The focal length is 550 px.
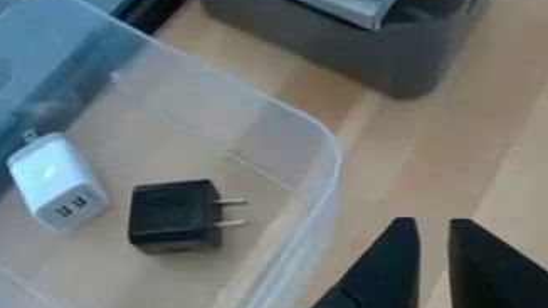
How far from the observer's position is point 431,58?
0.933 feet

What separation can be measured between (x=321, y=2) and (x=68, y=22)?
0.484 ft

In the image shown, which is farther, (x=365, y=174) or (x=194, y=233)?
(x=365, y=174)

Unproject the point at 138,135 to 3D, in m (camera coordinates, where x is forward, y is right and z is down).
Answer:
(0.348, -0.080, -0.011)

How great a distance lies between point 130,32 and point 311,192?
4.97 inches

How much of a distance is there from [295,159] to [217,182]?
0.046 metres

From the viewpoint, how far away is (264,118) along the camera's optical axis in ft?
1.111

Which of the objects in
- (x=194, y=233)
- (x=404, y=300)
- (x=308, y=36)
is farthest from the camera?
(x=308, y=36)

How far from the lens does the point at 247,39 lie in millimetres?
369

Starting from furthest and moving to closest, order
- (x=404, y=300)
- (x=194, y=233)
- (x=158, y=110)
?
(x=158, y=110) > (x=194, y=233) > (x=404, y=300)

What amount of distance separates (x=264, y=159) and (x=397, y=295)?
10.11 inches

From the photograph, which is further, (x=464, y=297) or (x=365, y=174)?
(x=365, y=174)

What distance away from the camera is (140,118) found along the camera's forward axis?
1.159ft

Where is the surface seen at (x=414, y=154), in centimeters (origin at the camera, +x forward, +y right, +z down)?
(31.0, 8.2, 0.0)

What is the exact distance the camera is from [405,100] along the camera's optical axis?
0.326m

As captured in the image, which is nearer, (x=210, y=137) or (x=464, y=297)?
(x=464, y=297)

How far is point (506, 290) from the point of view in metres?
0.069

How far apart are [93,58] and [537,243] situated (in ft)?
0.902

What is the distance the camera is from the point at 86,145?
1.151 feet

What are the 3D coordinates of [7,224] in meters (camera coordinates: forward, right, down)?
(0.335, -0.147, 0.040)

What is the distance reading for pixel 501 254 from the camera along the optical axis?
8.2 centimetres

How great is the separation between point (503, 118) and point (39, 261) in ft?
0.902

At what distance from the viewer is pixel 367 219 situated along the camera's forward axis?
29.7 cm
